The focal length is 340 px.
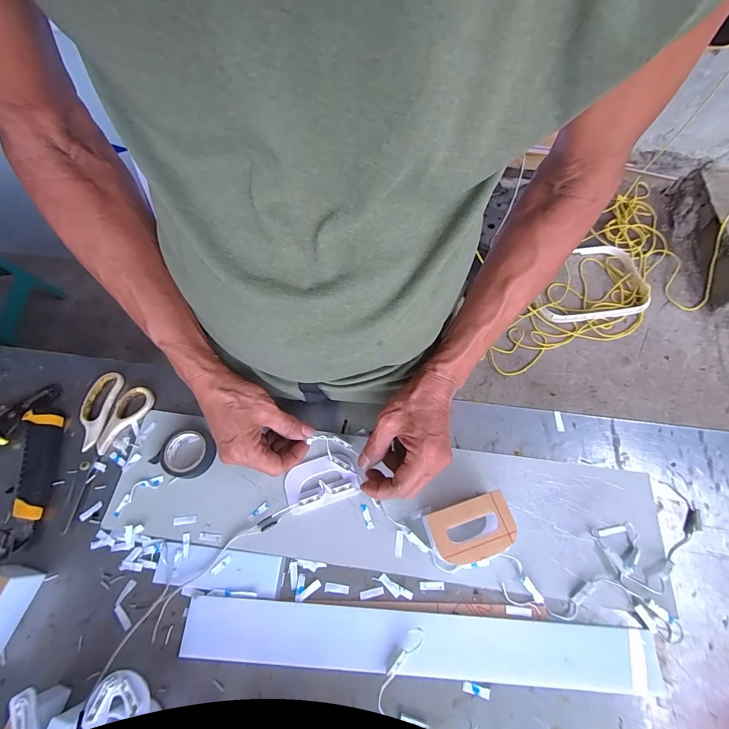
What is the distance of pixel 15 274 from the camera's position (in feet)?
4.247

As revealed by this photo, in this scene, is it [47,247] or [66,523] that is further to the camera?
[47,247]

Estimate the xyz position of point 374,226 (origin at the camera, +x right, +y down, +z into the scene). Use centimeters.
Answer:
(0.7, -9.6, 24.0)

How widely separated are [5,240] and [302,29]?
2.048m

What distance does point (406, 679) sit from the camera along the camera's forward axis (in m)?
0.325

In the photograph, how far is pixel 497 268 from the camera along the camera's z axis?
1.136 feet

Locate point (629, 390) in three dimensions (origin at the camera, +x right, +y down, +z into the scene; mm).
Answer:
(950, 93, 1235)

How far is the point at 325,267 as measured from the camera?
241 millimetres

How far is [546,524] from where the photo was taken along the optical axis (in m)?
0.376

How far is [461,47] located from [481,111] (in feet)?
0.110

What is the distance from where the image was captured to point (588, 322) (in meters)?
1.330

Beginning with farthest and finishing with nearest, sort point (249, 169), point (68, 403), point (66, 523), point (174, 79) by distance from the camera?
point (68, 403)
point (66, 523)
point (249, 169)
point (174, 79)

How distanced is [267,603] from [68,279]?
5.648ft

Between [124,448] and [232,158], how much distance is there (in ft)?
1.258

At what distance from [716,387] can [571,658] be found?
139.0cm

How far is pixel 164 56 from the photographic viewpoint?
0.519 feet

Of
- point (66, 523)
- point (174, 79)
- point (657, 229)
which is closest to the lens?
point (174, 79)

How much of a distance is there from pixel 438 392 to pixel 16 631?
494 mm

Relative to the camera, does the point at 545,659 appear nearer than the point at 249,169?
No

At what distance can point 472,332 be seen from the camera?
0.344 meters

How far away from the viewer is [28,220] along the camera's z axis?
1547mm

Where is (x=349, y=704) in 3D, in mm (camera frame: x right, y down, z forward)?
(-14, 317, 321)

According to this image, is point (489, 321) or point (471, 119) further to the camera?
point (489, 321)
